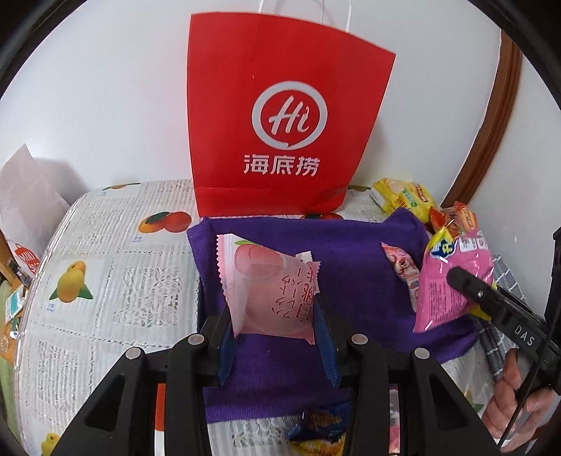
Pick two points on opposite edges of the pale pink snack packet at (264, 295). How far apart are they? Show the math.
Physical span ≈ 4.8 cm
Edge pixels: (261, 333), (269, 248)
Span in the image = √((269 - 261)² + (333 - 248)²) = 85 px
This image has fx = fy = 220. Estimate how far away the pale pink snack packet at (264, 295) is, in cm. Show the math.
Distance = focal length · physical span / span in the image = 220 · 4.8 / 85 = 12.4 cm
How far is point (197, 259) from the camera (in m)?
0.21
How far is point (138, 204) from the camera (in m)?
0.30
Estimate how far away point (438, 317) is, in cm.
14.6
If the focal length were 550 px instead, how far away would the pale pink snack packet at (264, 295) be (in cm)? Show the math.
Distance = focal length · physical span / span in the image = 550 · 4.8 / 85 = 31.1 cm
